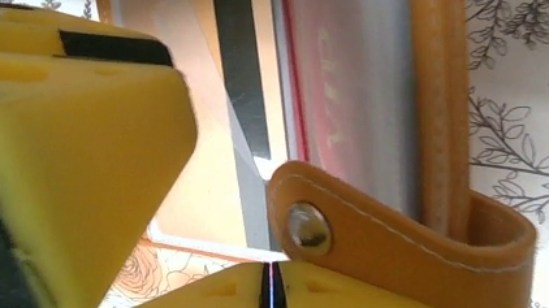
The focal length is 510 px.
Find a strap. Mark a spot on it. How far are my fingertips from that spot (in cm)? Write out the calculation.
Where the fingertips would meet: pixel (271, 283), depth ≈ 9.3 cm
Strap: pixel (392, 234), depth ≈ 7.3 cm
Forward = object depth − fingertip depth = 7.3 − 9.3 = -2.0 cm
Right of the fingertips ≈ 1.7 cm
Down from the fingertips ≈ -1.5 cm
Straight-line distance = √(forward² + right² + down²) = √((-2.0)² + 1.7² + (-1.5)²) = 3.0 cm
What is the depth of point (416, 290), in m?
0.072
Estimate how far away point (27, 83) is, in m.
0.066
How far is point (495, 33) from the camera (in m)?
0.126
